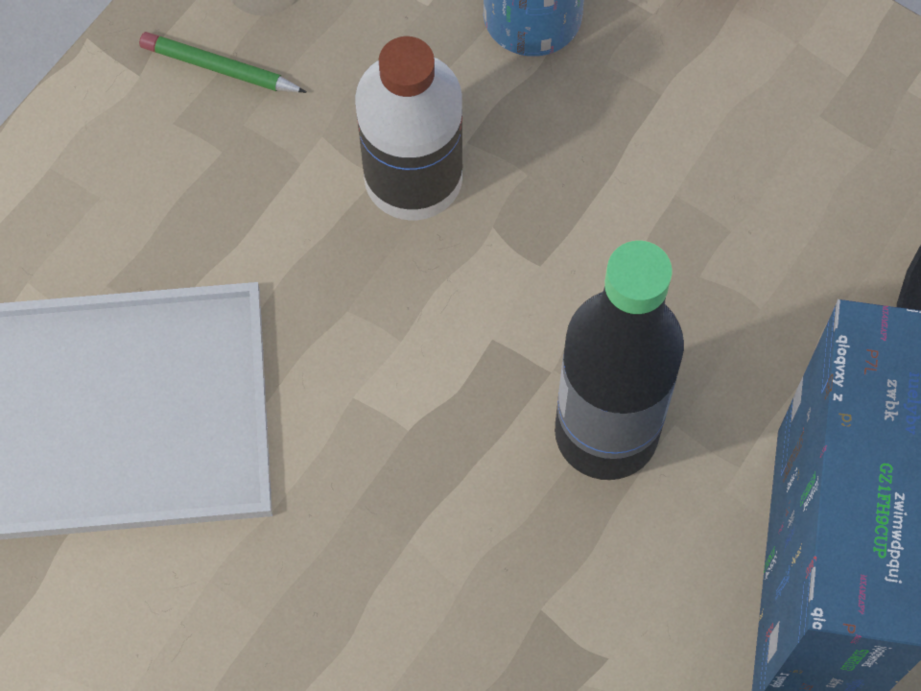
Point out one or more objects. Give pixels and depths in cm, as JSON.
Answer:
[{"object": "bottle", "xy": [620, 367], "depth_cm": 96.8}]

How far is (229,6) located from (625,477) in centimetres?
38.8

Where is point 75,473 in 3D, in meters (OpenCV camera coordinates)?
(-0.218, 0.072, 1.114)

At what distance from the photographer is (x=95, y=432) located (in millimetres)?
1123

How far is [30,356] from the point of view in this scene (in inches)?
44.86

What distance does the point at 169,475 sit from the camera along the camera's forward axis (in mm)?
1113

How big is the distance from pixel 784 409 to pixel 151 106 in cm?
42.3

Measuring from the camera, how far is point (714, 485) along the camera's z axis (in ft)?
3.651

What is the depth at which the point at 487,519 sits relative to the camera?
110.6 centimetres

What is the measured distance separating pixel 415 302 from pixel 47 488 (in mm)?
236

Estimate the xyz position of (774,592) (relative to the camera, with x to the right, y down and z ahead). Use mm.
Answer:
(164, 129, 1028)

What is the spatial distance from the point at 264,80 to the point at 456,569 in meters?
0.325

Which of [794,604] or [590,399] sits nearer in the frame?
[794,604]

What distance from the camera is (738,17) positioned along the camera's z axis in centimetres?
122.2

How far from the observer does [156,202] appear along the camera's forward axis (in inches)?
46.37

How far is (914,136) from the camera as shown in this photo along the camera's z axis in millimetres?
1191

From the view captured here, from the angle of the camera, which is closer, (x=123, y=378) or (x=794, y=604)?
(x=794, y=604)
